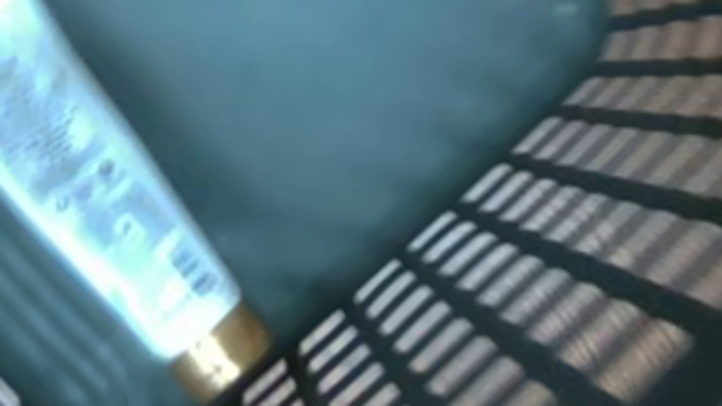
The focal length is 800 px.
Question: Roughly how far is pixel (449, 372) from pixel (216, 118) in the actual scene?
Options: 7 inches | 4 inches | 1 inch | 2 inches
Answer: 7 inches

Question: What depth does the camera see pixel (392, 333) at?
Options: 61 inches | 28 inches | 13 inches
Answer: 13 inches

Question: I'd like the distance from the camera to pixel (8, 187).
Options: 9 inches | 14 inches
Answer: 14 inches

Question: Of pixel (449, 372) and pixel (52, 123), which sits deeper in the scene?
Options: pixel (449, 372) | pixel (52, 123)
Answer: pixel (52, 123)

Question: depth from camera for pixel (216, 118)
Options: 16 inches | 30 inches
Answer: 16 inches

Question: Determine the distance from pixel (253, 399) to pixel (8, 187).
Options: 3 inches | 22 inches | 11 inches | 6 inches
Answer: 6 inches

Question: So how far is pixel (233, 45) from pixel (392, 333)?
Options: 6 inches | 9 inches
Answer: 6 inches

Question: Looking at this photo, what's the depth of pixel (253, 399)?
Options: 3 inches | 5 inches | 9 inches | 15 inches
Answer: 15 inches

